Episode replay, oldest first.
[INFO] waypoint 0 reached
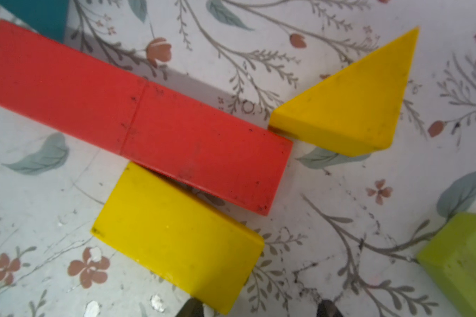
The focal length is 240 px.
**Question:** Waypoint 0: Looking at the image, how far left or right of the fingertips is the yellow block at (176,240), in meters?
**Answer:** It comes to 0.032 m to the left.

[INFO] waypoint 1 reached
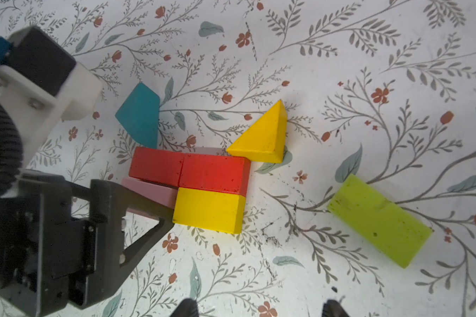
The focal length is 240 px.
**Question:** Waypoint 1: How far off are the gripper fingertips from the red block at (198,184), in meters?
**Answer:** Around 0.133 m, I'd say.

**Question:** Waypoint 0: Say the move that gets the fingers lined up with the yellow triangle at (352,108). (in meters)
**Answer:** Correction is 0.030 m to the right and 0.073 m up.

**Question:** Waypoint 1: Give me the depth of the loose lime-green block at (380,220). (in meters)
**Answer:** 0.159 m from the camera.

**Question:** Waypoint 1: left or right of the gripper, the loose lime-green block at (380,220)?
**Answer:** My answer: right.

